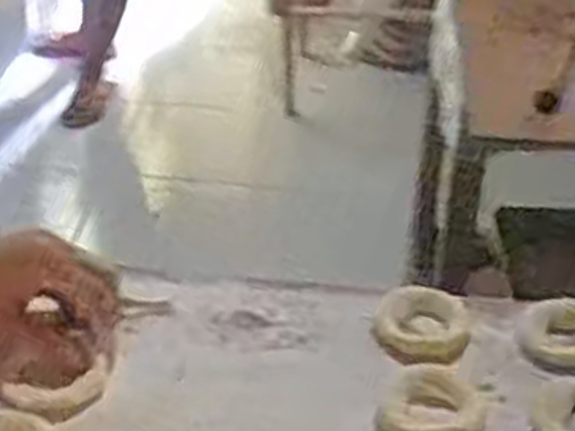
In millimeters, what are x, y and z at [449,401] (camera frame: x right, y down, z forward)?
(106, 123, 744)

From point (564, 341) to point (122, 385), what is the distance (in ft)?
1.020

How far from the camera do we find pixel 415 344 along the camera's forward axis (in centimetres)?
78.7

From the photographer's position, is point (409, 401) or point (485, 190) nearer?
point (409, 401)

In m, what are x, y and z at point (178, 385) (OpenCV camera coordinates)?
(-0.074, 0.116, 0.757)

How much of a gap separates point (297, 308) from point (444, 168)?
3.194 ft

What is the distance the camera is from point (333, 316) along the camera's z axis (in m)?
0.817

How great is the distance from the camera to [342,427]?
72.2cm

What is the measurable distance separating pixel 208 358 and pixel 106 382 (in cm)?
7.7

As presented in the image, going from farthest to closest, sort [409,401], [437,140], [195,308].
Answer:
[437,140]
[195,308]
[409,401]

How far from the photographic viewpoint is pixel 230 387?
2.496ft

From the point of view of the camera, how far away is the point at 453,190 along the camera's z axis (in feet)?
5.992

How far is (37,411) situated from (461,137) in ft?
3.518

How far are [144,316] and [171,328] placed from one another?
0.070 ft

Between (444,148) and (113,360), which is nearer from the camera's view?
(113,360)

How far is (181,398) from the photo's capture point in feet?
2.466

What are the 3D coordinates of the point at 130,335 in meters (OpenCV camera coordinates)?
(-0.110, 0.084, 0.781)

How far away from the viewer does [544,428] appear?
721 millimetres

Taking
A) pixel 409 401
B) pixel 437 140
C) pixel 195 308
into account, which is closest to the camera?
pixel 409 401

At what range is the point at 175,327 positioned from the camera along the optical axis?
0.799 metres

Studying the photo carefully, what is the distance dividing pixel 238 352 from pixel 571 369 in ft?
0.750

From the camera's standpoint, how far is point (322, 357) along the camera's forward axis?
2.569 ft

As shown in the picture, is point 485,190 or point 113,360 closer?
point 113,360
